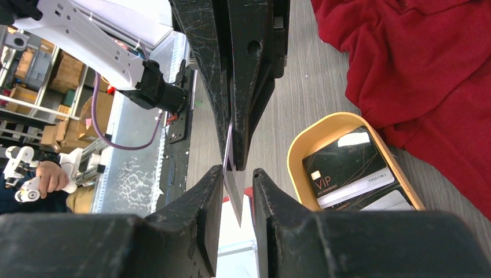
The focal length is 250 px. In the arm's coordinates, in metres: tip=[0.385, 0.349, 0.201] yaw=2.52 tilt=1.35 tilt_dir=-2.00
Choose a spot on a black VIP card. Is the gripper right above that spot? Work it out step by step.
Black VIP card: pixel (348, 159)
Spot straight below the gripper: (343, 205)
Error right in the picture: about 0.014 m
Error up in the picture: about 0.048 m
Picture right, in the arm's axes = (cos(yaw), sin(yaw)) = (cos(2.52), sin(2.52)) = (-0.813, 0.582)
Picture up, in the arm's axes = (-sin(yaw), cos(yaw)) = (-0.582, -0.813)
Move = error right * picture right + error up * picture up = 0.014 * (-0.813, 0.582) + 0.048 * (-0.582, -0.813) = (-0.039, -0.031) m
New position = tip + move = (0.385, 0.349) + (-0.039, -0.031) = (0.346, 0.318) m
Length of the move = sqrt((-0.039)^2 + (-0.031)^2) = 0.050 m
Lined up (within 0.02 m)? 0.050 >= 0.02, so no
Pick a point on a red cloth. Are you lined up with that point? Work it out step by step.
Red cloth: pixel (416, 41)
Spot straight below the gripper: (343, 205)
Error right in the picture: about 0.107 m
Error up in the picture: about 0.148 m
Picture right, in the arm's axes = (cos(yaw), sin(yaw)) = (cos(2.52), sin(2.52)) = (-0.813, 0.582)
Picture up, in the arm's axes = (-sin(yaw), cos(yaw)) = (-0.582, -0.813)
Move = error right * picture right + error up * picture up = 0.107 * (-0.813, 0.582) + 0.148 * (-0.582, -0.813) = (-0.173, -0.058) m
New position = tip + move = (0.385, 0.349) + (-0.173, -0.058) = (0.212, 0.291) m
Length of the move = sqrt((-0.173)^2 + (-0.058)^2) = 0.182 m
Lined up (within 0.02 m)? 0.182 >= 0.02, so no
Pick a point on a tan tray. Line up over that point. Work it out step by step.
Tan tray: pixel (340, 123)
Spot straight below the gripper: (343, 205)
Error right in the picture: about 0.017 m
Error up in the picture: about 0.088 m
Picture right, in the arm's axes = (cos(yaw), sin(yaw)) = (cos(2.52), sin(2.52)) = (-0.813, 0.582)
Picture up, in the arm's axes = (-sin(yaw), cos(yaw)) = (-0.582, -0.813)
Move = error right * picture right + error up * picture up = 0.017 * (-0.813, 0.582) + 0.088 * (-0.582, -0.813) = (-0.065, -0.062) m
New position = tip + move = (0.385, 0.349) + (-0.065, -0.062) = (0.320, 0.287) m
Length of the move = sqrt((-0.065)^2 + (-0.062)^2) = 0.090 m
Lined up before moving (within 0.02 m)? 0.090 >= 0.02, so no
